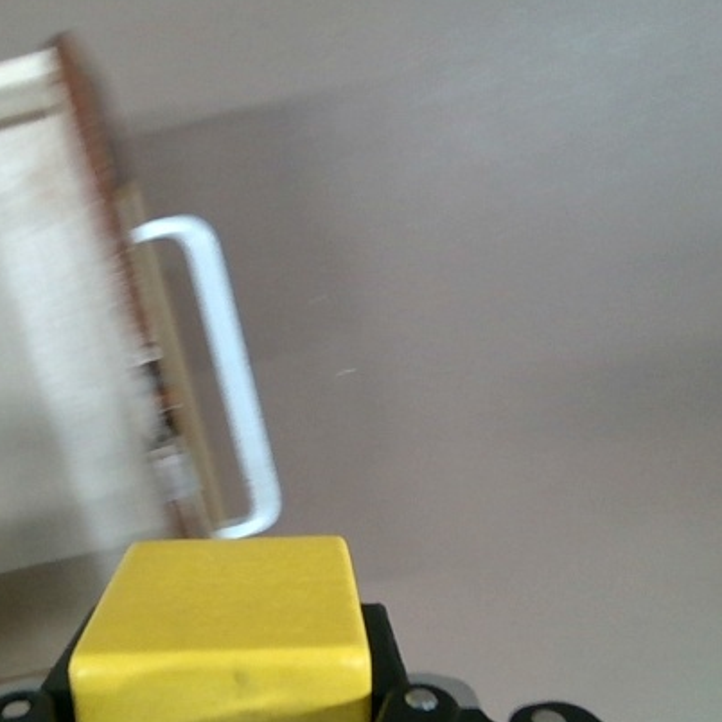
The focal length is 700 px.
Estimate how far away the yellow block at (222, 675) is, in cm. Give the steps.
Real span ≈ 5.0 cm
Endpoints: (70, 675), (370, 675)
Span in pixels = 370 - 70 = 300 px
Depth = focal length · real span / span in pixels = 700 · 5.0 / 300 = 11.7 cm
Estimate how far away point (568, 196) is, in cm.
46.8
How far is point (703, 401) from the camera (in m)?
0.49
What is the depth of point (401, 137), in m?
0.46
